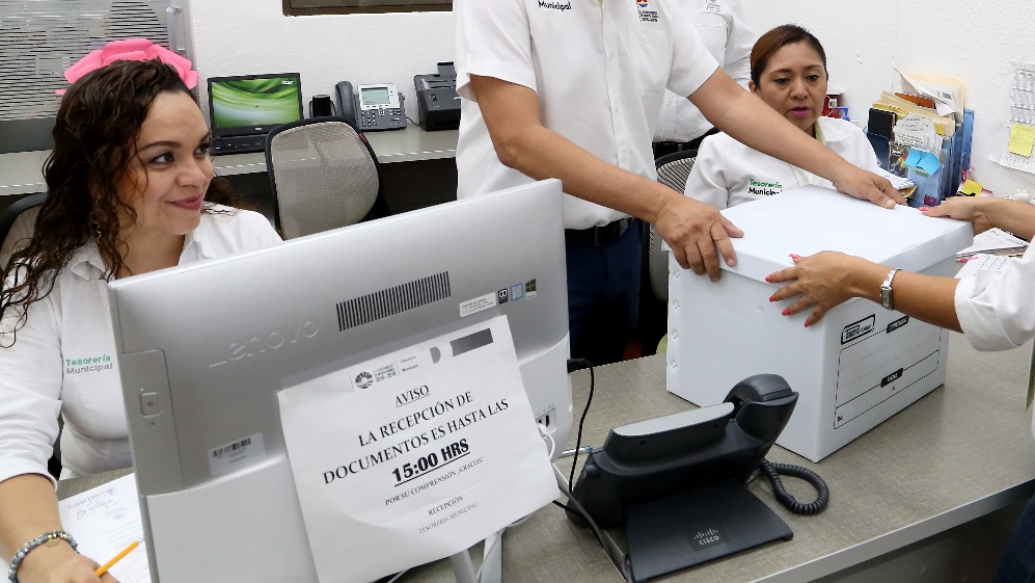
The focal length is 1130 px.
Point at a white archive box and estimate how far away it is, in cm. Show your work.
Location: (827, 349)
Edge pixels: (669, 355), (972, 240)
Apparent size = √((972 − 669)² + (355 − 240)²) = 324 px
Physical size ≈ 44.1 cm
Distance = focal length × physical size ÷ apparent size = 1130 × 44.1 ÷ 324 = 153.8 cm
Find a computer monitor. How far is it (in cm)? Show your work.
Location: (251, 109)
Edge pixels: (212, 126), (299, 86)
Apparent size = √((299 − 212)² + (126 − 86)²) = 96 px
Physical size ≈ 26.2 cm
Distance = focal length × physical size ÷ apparent size = 1130 × 26.2 ÷ 96 = 308.4 cm
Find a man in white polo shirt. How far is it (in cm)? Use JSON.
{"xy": [601, 77], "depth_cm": 191.4}
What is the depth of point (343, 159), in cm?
272.5
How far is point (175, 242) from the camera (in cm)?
160.8
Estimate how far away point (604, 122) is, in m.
1.92
